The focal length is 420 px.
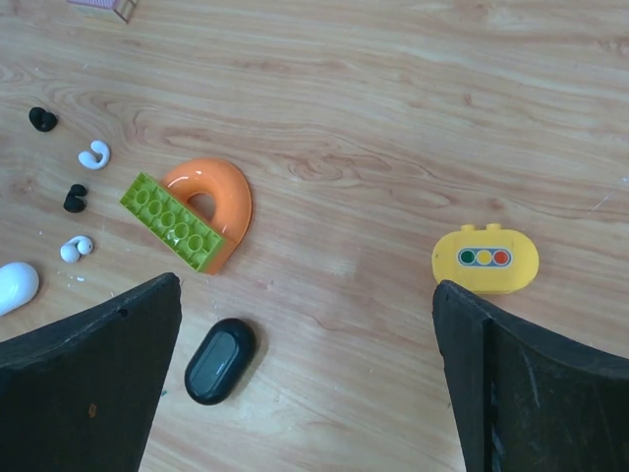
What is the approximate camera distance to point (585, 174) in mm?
281

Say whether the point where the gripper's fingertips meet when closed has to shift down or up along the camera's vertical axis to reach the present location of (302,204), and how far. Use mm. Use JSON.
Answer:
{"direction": "up", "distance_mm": 42}

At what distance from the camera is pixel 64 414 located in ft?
0.268

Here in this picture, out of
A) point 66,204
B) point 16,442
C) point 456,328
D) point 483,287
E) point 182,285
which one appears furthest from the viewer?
point 66,204

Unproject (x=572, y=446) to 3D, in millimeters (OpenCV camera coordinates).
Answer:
(41, 34, 66)

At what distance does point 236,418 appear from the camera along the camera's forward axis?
12.45 inches

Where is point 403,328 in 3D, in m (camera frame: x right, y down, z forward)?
(0.062, 0.065, 0.295)

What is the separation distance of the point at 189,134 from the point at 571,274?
0.322 m

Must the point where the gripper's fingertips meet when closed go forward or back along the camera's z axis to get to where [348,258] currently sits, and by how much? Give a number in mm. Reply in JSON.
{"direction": "forward", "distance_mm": 167}

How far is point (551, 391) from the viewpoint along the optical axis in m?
0.070

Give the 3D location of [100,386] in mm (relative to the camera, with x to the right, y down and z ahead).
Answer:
(-48, 34, 95)

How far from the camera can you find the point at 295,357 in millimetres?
313

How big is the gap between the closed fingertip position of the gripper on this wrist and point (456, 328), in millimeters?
54

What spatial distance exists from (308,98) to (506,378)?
1.000 ft

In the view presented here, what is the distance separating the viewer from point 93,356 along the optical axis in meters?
0.092

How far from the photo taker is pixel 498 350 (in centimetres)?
9.1

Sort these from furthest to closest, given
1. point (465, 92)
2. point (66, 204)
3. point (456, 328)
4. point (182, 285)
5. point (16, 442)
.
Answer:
point (66, 204) > point (182, 285) > point (465, 92) > point (456, 328) > point (16, 442)

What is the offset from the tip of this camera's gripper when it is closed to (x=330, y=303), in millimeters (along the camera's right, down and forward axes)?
(15, 33, 164)

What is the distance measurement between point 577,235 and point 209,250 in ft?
0.839

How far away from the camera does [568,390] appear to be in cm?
6.5

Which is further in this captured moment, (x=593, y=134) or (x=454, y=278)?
(x=593, y=134)

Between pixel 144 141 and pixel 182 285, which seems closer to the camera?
pixel 182 285

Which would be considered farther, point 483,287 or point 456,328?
point 483,287

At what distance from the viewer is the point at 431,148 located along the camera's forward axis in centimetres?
31.5

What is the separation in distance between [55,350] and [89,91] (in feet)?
1.364

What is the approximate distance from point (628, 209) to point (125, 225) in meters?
0.390
